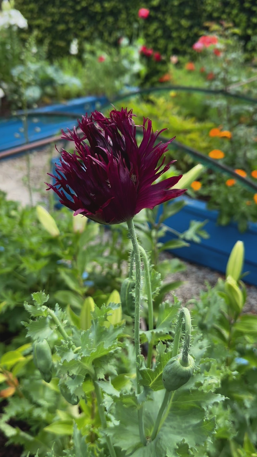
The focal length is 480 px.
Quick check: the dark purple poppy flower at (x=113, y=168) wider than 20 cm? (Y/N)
N
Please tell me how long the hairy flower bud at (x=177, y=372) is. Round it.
3 cm or so.
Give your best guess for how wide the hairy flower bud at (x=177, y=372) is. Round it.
About 2 cm, judging by the image.
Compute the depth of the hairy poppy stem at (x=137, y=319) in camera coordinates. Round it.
Roughly 37 cm.
